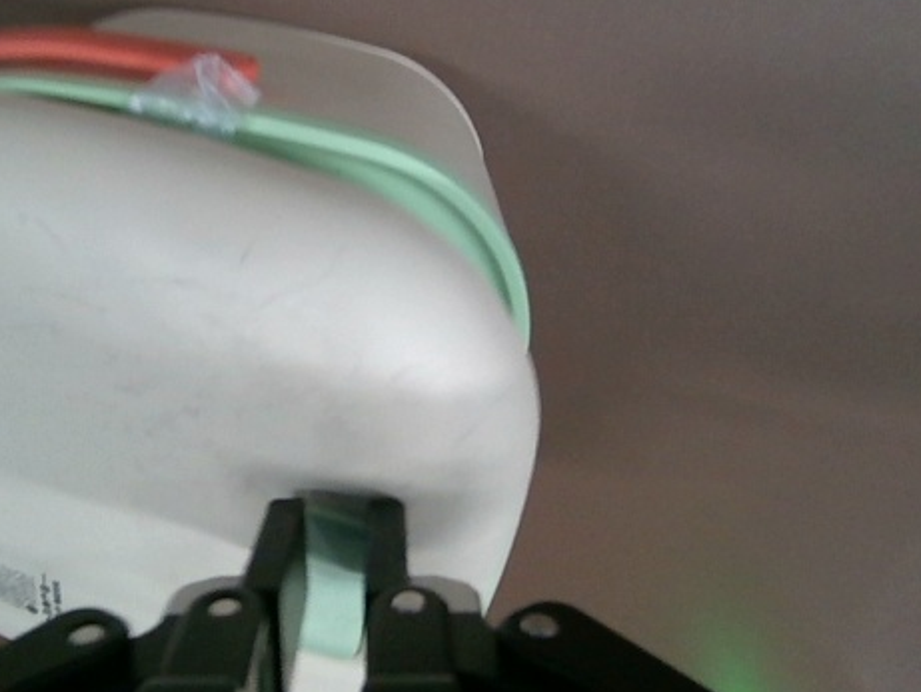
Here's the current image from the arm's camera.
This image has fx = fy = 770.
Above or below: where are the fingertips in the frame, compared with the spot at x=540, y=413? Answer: The fingertips appear below the spot at x=540, y=413 in the frame.
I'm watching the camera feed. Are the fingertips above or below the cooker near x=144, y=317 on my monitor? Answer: The fingertips appear below the cooker near x=144, y=317 in the picture.
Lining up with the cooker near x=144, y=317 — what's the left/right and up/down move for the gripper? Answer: It needs 1.5 in to the left and 1.6 in up.
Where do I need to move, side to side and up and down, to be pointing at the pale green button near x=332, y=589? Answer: Go 0.1 in to the left and 0.5 in down.
